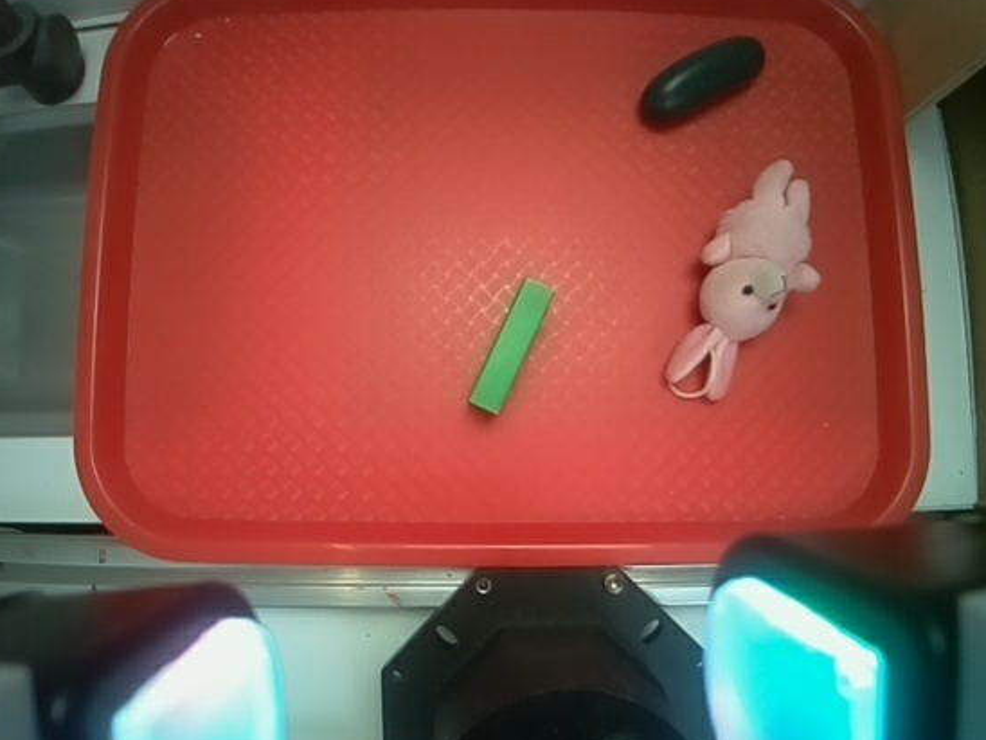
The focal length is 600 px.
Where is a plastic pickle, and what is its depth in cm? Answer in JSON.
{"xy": [700, 81], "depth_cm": 29.4}
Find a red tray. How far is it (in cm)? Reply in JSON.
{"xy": [313, 514], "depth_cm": 29.6}
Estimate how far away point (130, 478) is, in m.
0.293
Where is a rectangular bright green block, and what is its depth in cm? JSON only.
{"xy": [513, 344], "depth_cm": 28.1}
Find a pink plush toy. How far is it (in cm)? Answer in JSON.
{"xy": [754, 281], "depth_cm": 27.8}
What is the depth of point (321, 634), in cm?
29.8
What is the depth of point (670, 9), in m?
0.312
